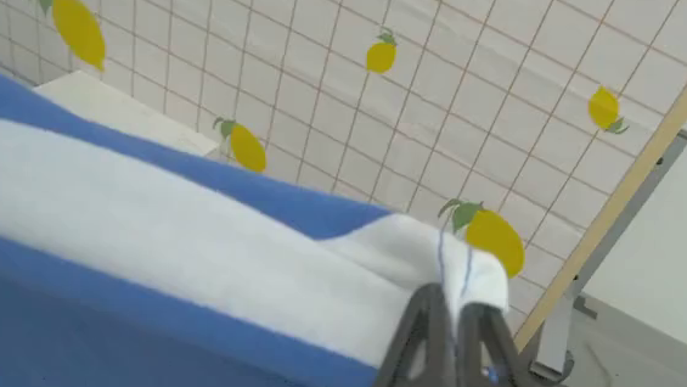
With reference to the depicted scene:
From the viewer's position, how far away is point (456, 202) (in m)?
0.70

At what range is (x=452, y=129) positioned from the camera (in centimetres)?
66.2

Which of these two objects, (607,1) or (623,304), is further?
(623,304)

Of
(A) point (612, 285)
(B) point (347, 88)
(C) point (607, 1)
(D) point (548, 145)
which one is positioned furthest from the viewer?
(A) point (612, 285)

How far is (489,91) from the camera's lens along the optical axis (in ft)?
2.05

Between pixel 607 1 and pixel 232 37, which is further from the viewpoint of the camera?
pixel 232 37

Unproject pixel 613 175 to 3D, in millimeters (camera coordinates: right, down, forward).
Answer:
(282, -19, 603)

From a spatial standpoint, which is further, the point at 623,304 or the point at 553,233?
the point at 623,304

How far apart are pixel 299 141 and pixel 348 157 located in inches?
2.60

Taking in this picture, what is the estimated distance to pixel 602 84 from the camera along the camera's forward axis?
56.8cm

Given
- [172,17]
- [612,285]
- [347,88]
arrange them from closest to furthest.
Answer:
[347,88] < [172,17] < [612,285]

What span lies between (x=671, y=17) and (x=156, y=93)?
24.26 inches

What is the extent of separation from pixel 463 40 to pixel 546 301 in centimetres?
32.7

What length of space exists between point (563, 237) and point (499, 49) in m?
0.22

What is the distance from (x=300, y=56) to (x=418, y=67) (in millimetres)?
141

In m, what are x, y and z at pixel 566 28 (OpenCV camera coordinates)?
(0.211, -0.157, 0.562)

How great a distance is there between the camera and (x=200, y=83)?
0.79 metres

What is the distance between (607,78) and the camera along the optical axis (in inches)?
22.17

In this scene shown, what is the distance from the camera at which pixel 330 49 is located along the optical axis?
0.69 m

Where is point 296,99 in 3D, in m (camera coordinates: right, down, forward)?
(-0.053, -0.109, 0.737)

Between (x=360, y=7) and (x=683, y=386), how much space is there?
30.08 inches

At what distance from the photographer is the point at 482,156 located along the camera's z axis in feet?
2.17

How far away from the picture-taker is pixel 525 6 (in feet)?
1.87
